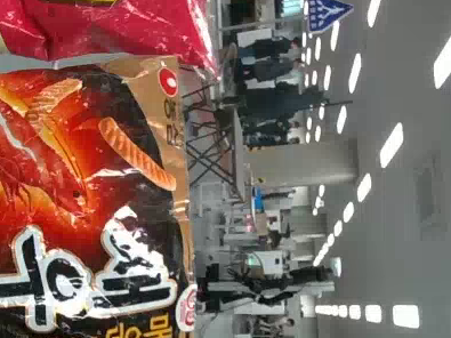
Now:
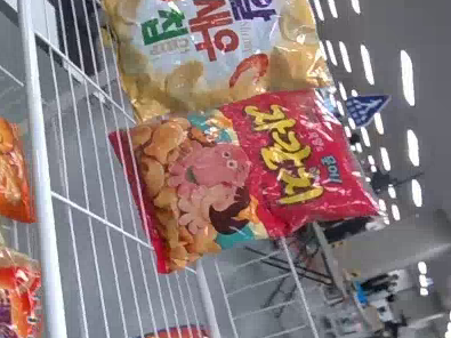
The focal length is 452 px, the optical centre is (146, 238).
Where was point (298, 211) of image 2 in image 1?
[69, 19]
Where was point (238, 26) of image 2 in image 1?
out of view
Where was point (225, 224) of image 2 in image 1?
out of view
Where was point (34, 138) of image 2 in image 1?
out of view
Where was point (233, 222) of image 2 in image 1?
out of view
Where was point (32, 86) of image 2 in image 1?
out of view
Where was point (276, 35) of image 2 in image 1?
out of view
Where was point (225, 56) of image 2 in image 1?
out of view
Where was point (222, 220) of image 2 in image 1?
out of view
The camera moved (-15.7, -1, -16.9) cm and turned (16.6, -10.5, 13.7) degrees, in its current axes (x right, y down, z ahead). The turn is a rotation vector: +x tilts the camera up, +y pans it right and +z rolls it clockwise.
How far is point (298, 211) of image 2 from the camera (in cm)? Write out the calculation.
Match in image 1: (69, 19)
Lens distortion: small
Without the rotation = (69, 19) rotated by (-16.6, 10.5, -13.7) degrees = (126, 178)
Shift in x = 126 - 298 = -172 px
Pixels from centre = 126 - 146 = -20 px
Depth = (focal length × move right - pixels from centre × move ahead) / shift = (452 × (-15.7) - (-20) × (-16.9)) / (-172) = (-7096.4 - 338) / (-172) = -7434.4 / (-172) = 43.2 cm
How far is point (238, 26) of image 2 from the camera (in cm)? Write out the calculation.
Match in image 1: out of view, so can't triangulate
Estimated depth ≈ 50.4 cm
